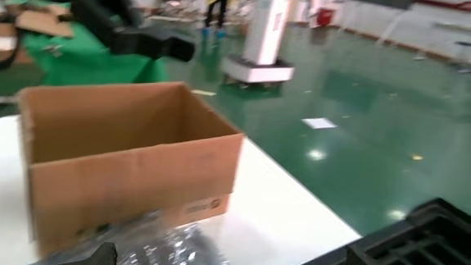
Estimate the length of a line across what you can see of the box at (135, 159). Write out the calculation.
Actual size ≈ 30.3 cm
Opposite edges: (28, 172), (240, 147)
Size in the image = sqrt((240 - 28)^2 + (172 - 147)^2) = 213 px
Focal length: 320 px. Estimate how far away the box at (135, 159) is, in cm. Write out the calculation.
Distance from the camera = focal length * actual size / size in the image = 320 * 30.3 / 213 = 45.5 cm
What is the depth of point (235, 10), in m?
5.804
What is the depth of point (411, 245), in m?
0.400
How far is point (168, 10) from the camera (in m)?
5.864
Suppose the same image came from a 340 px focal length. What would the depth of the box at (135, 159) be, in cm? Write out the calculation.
Distance from the camera = focal length * actual size / size in the image = 340 * 30.3 / 213 = 48.4 cm
